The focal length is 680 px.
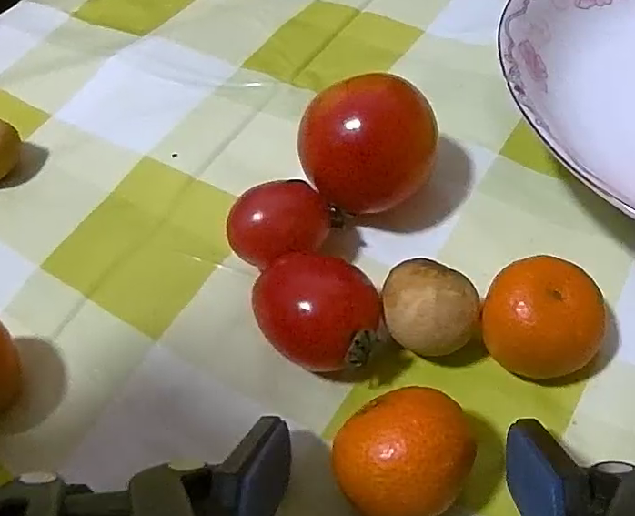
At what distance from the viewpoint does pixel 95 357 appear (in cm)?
19.1

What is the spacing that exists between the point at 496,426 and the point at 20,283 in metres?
0.155

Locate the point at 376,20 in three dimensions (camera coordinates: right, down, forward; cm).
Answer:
(2.3, -10.2, 27.8)

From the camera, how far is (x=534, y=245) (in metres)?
0.199

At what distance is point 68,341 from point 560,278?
0.142 meters

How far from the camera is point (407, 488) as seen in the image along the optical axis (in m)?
0.138

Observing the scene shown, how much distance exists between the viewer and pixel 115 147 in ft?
0.802

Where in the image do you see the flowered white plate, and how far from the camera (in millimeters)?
(572, 83), 225 millimeters

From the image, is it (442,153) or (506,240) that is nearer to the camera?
(506,240)

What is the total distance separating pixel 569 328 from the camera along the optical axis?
0.159 meters

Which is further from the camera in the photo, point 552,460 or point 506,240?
point 506,240

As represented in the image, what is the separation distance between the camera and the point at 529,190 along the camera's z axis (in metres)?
0.212

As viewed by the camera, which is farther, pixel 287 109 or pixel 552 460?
pixel 287 109

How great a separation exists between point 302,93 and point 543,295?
131 mm

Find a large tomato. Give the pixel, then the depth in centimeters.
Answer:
(367, 142), 18.9 centimeters

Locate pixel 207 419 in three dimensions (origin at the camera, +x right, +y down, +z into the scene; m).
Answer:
(-0.030, 0.042, 0.176)

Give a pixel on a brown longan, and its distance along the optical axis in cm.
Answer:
(431, 306), 16.5 cm

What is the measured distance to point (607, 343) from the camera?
17.5 cm

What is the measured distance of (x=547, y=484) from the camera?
0.102 meters

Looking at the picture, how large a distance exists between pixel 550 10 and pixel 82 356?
20.2 centimetres
